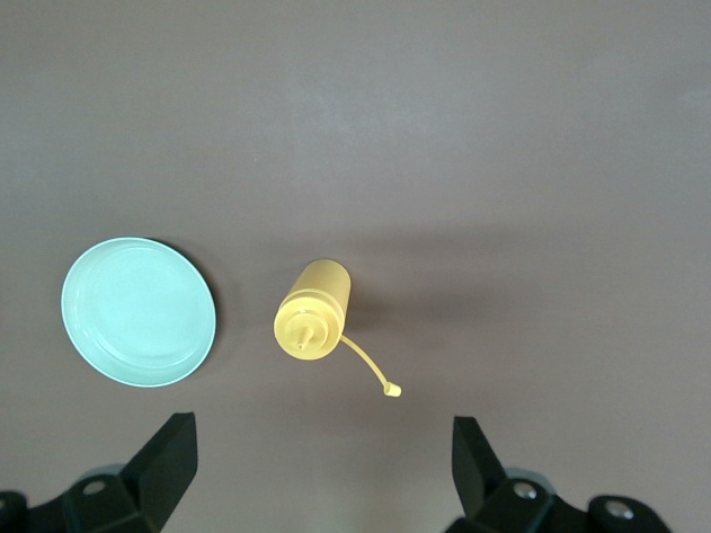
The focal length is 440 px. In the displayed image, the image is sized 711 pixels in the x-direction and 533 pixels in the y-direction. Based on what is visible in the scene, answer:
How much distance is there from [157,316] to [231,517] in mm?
325

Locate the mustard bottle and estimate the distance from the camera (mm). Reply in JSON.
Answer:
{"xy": [313, 310], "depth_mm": 389}

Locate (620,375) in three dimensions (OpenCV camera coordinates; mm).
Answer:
(349, 144, 567)

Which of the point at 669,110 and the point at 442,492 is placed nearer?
the point at 669,110

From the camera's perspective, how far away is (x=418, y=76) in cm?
49.8

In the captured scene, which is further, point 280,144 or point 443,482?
point 443,482

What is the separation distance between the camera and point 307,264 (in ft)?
1.811

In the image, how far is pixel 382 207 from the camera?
532mm

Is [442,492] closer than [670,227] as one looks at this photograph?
No

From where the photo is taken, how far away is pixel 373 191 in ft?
1.733

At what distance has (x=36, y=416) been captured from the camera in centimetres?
61.7

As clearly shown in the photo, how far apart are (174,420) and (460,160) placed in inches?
17.83

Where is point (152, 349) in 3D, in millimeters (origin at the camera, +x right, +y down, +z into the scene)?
(-270, 111, 579)

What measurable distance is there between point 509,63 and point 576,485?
567mm

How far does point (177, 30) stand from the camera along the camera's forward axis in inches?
19.64

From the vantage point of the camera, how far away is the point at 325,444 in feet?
1.994

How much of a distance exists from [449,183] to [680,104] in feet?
0.901

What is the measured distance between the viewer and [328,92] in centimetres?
50.6
